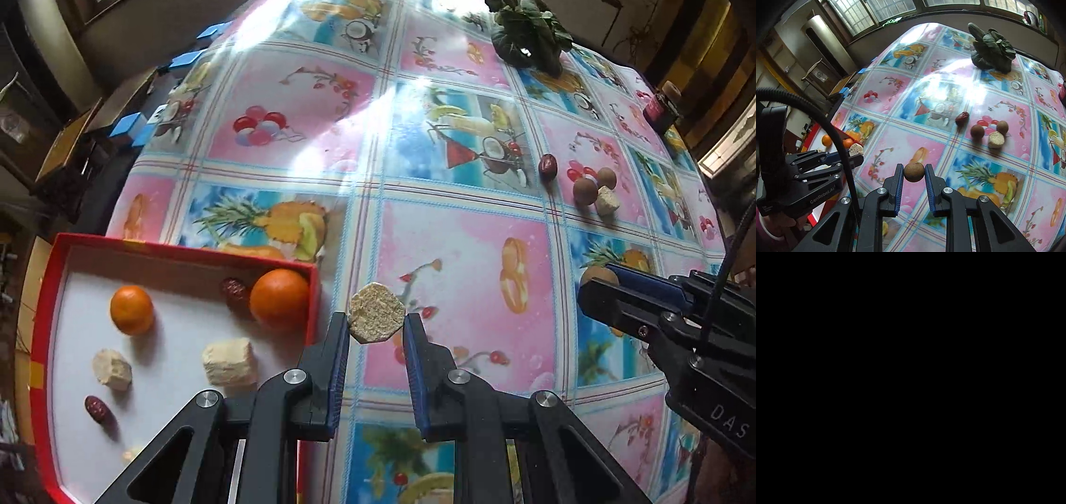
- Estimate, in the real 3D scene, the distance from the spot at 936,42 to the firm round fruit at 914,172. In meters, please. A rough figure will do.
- 0.40 m
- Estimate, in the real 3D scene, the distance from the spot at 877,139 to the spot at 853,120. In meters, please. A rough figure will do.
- 0.13 m
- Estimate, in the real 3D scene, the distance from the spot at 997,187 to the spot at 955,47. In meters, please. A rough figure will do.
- 0.40 m
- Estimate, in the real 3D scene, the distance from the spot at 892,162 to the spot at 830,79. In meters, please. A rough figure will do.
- 1.81 m
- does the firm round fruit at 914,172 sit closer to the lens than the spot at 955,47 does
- Yes
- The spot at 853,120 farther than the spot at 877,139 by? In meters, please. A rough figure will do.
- 0.06 m
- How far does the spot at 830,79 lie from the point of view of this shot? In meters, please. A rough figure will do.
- 1.28 m
